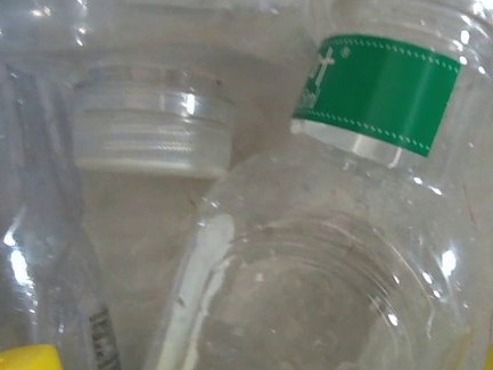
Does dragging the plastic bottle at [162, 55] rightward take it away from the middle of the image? no
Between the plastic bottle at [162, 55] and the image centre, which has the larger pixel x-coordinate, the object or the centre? the centre
